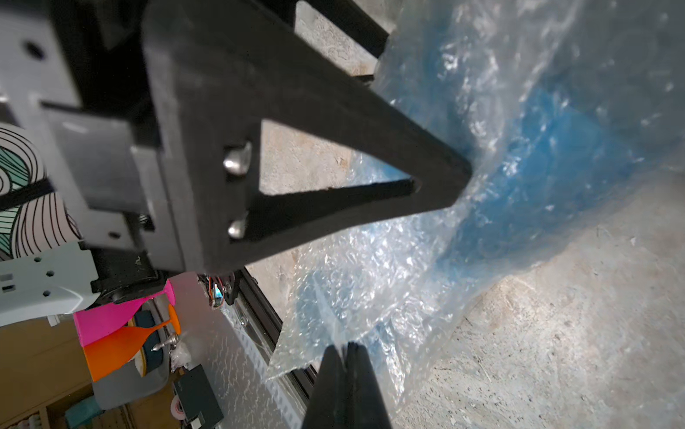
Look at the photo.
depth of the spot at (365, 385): 78 mm
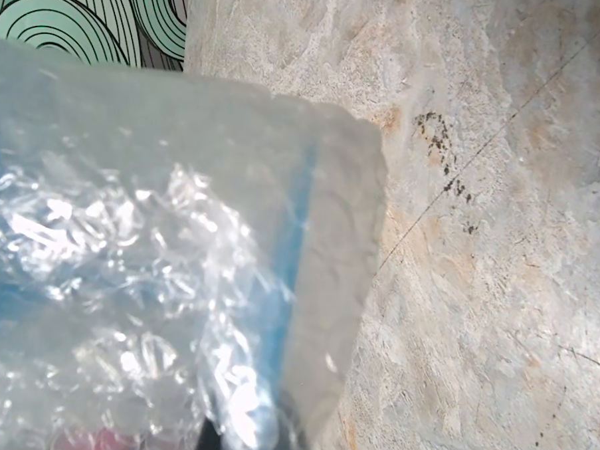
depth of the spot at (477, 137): 192 mm
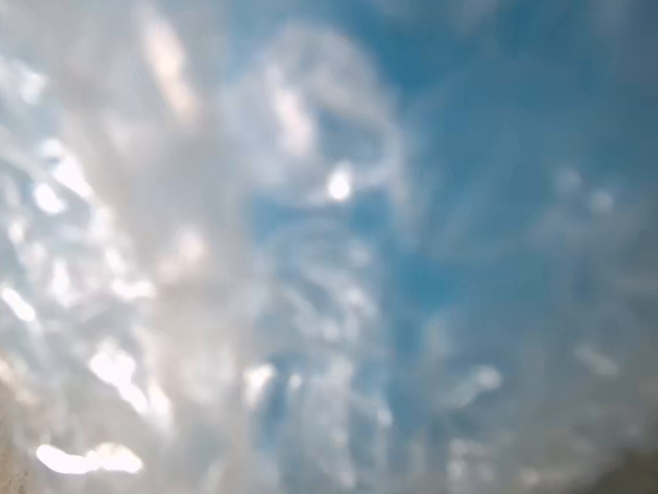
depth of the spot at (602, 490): 123 mm
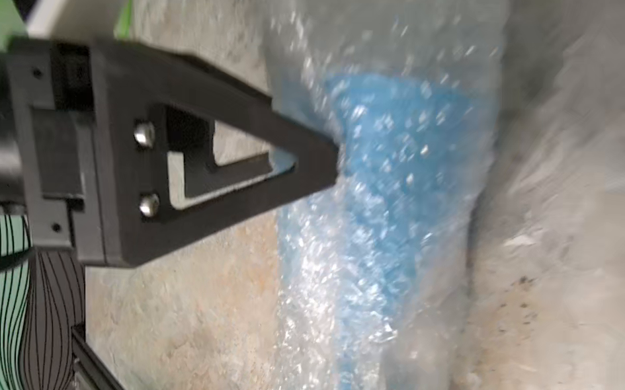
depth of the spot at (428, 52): 156 mm
